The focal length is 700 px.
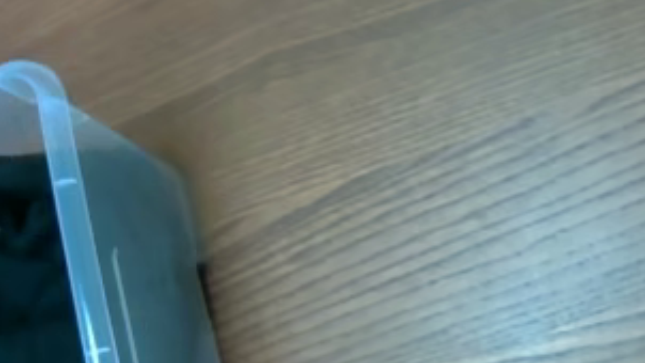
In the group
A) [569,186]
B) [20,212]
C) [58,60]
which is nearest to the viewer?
[569,186]

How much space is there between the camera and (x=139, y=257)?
1.190 ft

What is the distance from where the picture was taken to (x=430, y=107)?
41.6 centimetres

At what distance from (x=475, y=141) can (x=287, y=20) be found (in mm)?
156

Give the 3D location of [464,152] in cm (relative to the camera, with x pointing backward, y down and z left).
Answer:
(-40.2, -1.7, -8.4)

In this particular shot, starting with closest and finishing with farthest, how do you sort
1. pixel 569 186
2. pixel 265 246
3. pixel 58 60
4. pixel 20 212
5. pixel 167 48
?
1. pixel 569 186
2. pixel 20 212
3. pixel 265 246
4. pixel 167 48
5. pixel 58 60

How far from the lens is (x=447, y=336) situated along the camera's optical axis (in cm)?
38.2

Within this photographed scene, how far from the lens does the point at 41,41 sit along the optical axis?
550mm

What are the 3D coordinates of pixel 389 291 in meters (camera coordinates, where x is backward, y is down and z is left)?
(-0.401, 0.064, -0.040)

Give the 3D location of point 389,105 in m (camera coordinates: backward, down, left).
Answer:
(-0.427, -0.046, -0.042)

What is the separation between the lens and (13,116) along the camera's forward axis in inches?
15.14

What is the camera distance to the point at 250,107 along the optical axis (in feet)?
1.53

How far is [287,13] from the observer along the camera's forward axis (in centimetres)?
47.1

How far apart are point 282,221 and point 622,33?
0.759ft

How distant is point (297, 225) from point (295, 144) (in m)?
0.05

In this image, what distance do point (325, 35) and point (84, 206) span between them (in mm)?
198

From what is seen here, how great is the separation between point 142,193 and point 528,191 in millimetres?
215

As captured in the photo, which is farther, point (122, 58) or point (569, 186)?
point (122, 58)

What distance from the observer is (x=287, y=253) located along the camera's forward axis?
432mm

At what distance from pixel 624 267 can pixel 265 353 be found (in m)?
0.21

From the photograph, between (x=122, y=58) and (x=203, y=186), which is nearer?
(x=203, y=186)

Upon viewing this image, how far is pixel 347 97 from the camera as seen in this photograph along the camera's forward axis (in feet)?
1.44

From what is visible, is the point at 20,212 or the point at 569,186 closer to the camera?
the point at 569,186
